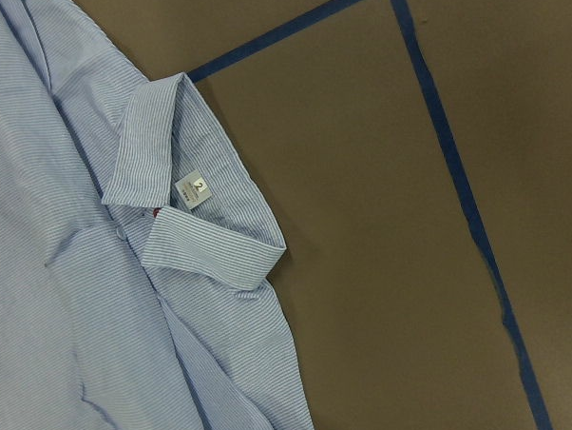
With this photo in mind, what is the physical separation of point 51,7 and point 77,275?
0.230m

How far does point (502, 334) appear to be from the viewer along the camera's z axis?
1.025ft

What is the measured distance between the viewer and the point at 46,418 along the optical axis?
0.421 meters

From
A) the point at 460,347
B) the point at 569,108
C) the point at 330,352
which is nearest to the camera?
the point at 569,108

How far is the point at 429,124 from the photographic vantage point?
1.018ft

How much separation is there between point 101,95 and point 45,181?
88mm

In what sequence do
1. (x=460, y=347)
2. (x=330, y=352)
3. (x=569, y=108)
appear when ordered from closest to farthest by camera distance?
(x=569, y=108)
(x=460, y=347)
(x=330, y=352)

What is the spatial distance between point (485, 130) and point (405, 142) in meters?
0.053

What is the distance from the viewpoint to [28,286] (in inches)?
16.57

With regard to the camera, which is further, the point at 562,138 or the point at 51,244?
the point at 51,244

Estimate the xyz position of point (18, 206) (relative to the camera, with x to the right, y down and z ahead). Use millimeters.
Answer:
(-251, -8, 415)

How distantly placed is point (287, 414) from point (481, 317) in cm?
17.1

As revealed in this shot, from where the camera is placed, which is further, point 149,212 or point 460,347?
point 149,212

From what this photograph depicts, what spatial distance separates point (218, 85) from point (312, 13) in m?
0.090

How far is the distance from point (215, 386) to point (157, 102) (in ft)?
0.785

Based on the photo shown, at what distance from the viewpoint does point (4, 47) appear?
377mm

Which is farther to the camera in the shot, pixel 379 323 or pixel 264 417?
pixel 264 417

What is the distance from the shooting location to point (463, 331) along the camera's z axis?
320mm

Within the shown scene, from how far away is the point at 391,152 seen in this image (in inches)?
12.60

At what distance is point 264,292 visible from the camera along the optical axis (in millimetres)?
352

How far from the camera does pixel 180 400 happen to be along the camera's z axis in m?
0.378

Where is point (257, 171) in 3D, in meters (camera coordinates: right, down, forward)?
(-0.022, -0.035, 0.352)

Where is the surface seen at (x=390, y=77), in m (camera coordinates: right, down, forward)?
(0.075, -0.099, 0.314)
